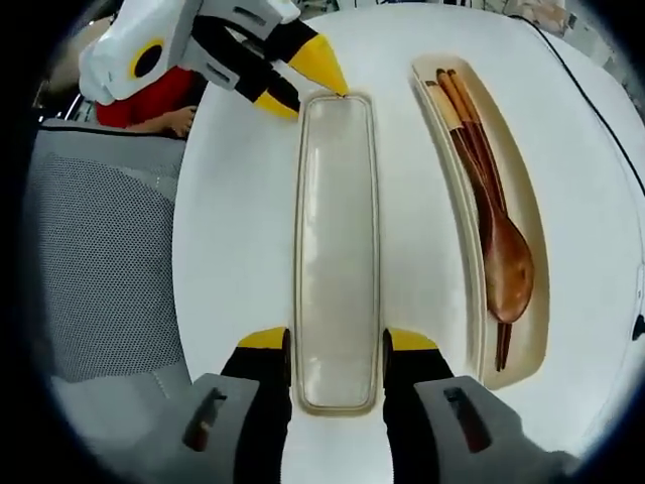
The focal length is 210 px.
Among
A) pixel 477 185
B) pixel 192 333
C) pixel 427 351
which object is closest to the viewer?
pixel 427 351

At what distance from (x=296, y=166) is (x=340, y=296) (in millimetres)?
99

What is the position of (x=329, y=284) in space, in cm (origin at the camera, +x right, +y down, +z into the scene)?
(-0.3, 3.1, 13.3)

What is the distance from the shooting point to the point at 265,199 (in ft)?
0.516

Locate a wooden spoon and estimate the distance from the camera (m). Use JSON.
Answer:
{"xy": [507, 272], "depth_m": 0.089}

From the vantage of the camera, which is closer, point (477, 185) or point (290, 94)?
point (477, 185)

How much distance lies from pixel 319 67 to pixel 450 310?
17.0 centimetres

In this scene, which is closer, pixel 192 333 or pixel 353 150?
pixel 353 150

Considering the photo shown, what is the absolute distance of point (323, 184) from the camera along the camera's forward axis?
0.144 metres

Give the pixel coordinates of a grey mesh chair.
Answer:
(111, 262)

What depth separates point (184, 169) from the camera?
0.204 m

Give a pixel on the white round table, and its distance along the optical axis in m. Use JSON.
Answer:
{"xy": [232, 222], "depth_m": 0.165}

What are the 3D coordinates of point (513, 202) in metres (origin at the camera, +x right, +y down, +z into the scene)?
(0.113, -0.022, 0.098)

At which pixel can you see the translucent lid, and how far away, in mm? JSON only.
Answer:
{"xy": [337, 242], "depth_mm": 136}

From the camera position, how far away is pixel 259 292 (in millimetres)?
148

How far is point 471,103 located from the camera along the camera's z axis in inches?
4.35

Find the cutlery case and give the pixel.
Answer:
(539, 303)

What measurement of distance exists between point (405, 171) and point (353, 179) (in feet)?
0.116

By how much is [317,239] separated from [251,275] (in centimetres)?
6.1

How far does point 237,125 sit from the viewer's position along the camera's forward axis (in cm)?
18.5

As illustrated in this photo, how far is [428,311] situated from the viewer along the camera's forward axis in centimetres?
11.3

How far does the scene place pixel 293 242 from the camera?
14.4 centimetres
